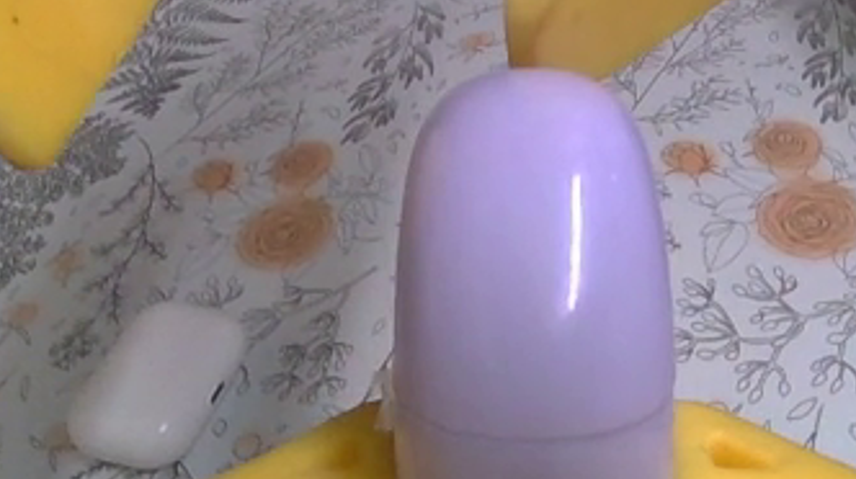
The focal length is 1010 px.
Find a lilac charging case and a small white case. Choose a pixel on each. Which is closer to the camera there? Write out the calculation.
Lilac charging case: pixel (535, 310), depth ≈ 6.5 cm
Small white case: pixel (143, 408), depth ≈ 31.7 cm
Depths: 6.5 < 31.7
Closer to the camera: lilac charging case
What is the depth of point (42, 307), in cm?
38.8
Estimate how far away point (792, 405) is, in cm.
30.6
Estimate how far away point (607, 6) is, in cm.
9.5
